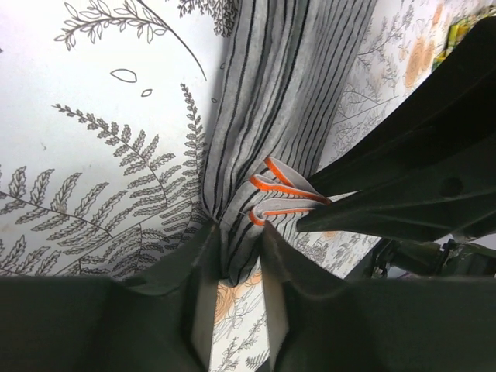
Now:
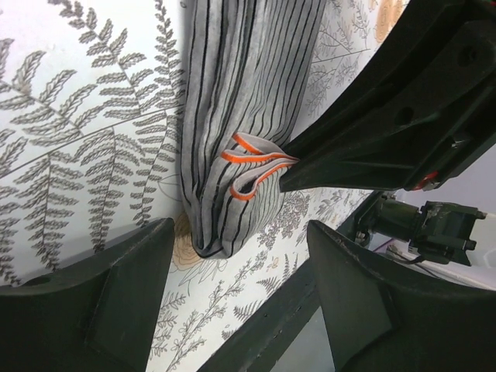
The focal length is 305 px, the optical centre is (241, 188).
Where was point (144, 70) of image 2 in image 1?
[173, 167]
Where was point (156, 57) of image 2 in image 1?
[185, 153]
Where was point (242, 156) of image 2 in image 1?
moved
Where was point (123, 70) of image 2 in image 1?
[153, 172]
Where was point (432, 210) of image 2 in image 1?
[453, 250]
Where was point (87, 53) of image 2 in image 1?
[120, 165]
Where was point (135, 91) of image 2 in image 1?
[163, 188]
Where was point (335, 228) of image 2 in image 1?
[351, 268]
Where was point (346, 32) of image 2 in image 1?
[375, 86]
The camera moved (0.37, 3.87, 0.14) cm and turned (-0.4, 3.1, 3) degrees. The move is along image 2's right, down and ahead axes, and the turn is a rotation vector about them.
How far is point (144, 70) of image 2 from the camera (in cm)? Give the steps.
Match in image 1: (173, 167)
Lens distortion: small
Without the rotation = (173, 167) rotated by (0.4, -3.1, -3) degrees = (154, 169)
Shift in y = 169 - 70 = 99 px
Pixels from centre = 169 - 188 = -19 px
Depth = (focal length * move down - pixels from centre * move ahead) / shift = (305 * 3.87 - (-19) * 0.14) / 99 = (1180.35 - (-2.66)) / 99 = 1183.01 / 99 = 11.9 cm
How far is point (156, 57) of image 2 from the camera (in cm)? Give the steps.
Match in image 1: (185, 153)
Lens distortion: small
Without the rotation = (185, 153) rotated by (0.4, -3.1, -3) degrees = (166, 154)
Shift in y = 154 - 57 = 97 px
Pixels from centre = 154 - 188 = -34 px
Depth = (focal length * move down - pixels from centre * move ahead) / shift = (305 * 3.87 - (-34) * 0.14) / 97 = (1180.35 - (-4.76)) / 97 = 1185.11 / 97 = 12.2 cm
